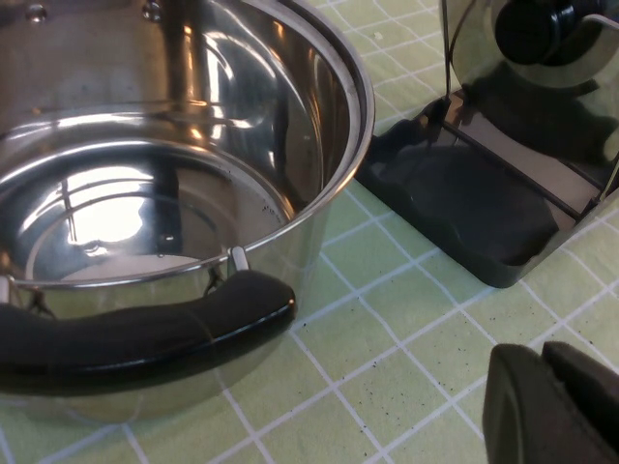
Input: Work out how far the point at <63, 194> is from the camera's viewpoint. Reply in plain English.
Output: The depth is 35.4 centimetres.
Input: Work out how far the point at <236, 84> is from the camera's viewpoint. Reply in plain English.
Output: The depth is 33.9 centimetres.
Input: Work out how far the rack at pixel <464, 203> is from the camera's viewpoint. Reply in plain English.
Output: The depth is 40.3 centimetres.
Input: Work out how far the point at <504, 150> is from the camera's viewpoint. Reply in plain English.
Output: The depth is 44.3 centimetres.
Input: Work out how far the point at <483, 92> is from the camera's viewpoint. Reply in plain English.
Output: The depth is 41.7 centimetres.
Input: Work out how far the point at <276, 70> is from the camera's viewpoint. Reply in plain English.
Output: The depth is 31.6 centimetres.
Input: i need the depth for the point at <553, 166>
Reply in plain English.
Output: Roughly 43.5 centimetres from the viewpoint.
